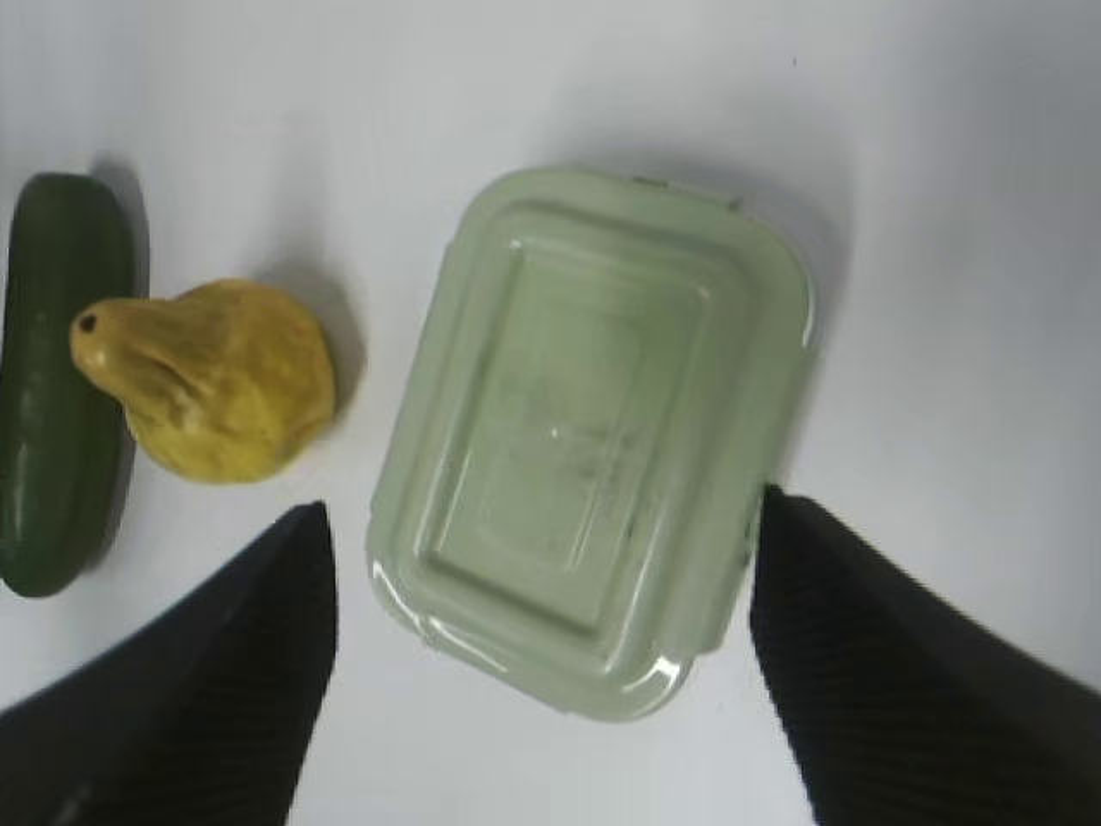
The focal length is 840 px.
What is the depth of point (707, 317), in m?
0.204
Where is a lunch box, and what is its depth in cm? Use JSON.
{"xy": [585, 431], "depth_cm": 21.6}
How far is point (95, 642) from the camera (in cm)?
36.7
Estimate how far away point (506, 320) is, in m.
0.225
